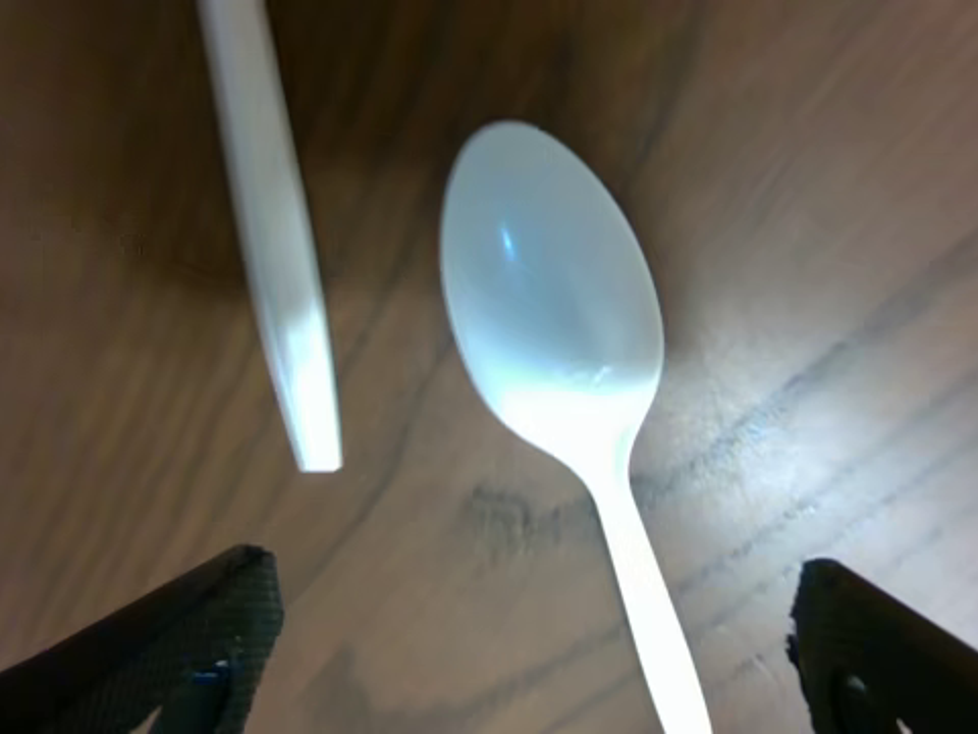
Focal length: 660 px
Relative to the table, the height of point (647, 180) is 0 mm.
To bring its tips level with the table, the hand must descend 44 mm.
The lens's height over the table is 117 mm.
